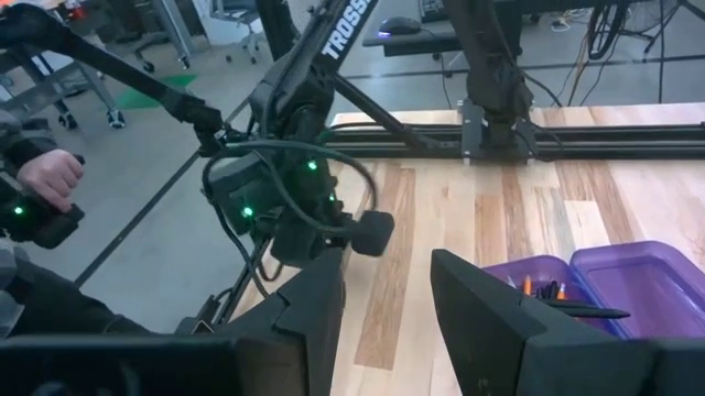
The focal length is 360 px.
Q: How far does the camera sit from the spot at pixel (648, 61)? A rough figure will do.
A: From the viewpoint of this photo, the spot at pixel (648, 61) is 254 centimeters away.
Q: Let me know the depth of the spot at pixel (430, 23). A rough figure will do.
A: The spot at pixel (430, 23) is at a depth of 106 centimeters.
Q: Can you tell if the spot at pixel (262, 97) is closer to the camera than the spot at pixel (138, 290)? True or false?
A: True.
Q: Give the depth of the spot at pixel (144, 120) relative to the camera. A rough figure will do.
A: The distance between the lens and the spot at pixel (144, 120) is 320 centimeters.
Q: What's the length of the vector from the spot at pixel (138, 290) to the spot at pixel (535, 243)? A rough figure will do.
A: The spot at pixel (138, 290) and the spot at pixel (535, 243) are 180 centimeters apart.
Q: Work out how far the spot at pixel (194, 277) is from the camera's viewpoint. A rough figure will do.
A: Looking through the camera, the spot at pixel (194, 277) is about 170 centimeters away.
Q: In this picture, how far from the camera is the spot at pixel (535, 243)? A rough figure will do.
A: The camera sees the spot at pixel (535, 243) at a depth of 50 centimeters.
